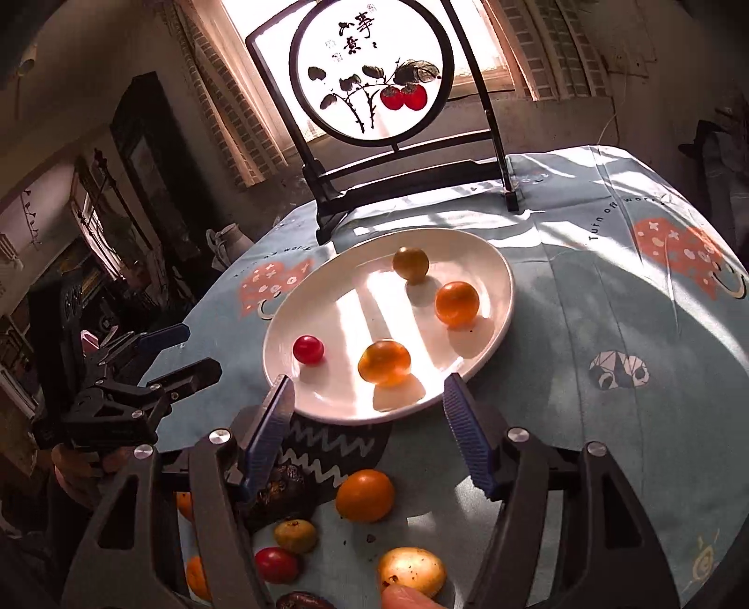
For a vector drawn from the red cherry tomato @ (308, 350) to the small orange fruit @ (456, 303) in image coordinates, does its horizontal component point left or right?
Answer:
right
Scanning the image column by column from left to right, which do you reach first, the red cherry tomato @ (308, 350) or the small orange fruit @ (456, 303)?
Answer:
the red cherry tomato
